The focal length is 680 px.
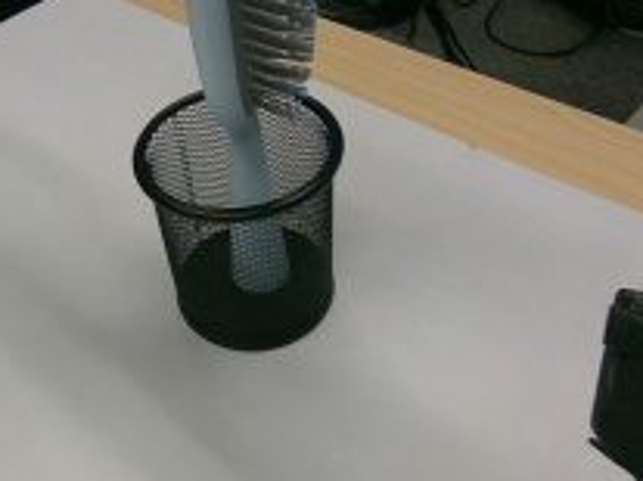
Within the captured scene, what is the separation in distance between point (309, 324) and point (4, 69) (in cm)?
34.5

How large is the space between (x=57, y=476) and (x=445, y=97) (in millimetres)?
368

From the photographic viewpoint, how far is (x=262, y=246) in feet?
0.919

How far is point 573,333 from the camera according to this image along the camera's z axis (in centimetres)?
34.1

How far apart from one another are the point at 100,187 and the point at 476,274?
22.9 cm

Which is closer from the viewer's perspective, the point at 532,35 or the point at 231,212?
the point at 231,212

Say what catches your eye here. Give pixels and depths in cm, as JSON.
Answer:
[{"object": "cup", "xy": [246, 237], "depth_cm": 27.4}, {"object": "bristled brush", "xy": [256, 4], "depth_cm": 21.9}]

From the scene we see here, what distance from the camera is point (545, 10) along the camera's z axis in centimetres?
176.4

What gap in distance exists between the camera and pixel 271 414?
0.309 metres

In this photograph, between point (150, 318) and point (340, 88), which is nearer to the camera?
point (150, 318)

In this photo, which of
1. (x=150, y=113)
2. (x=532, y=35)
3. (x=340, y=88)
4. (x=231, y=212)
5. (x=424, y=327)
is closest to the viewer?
(x=231, y=212)

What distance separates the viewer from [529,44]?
166.6 cm

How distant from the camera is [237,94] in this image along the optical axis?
0.237 m

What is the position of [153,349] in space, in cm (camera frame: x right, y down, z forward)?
(-8.5, 5.5, 33.1)

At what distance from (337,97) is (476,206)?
0.434ft

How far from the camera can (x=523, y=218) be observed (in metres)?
0.392

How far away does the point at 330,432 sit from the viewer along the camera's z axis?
11.92 inches

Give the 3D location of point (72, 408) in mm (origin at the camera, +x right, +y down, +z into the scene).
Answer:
(-119, 81, 307)
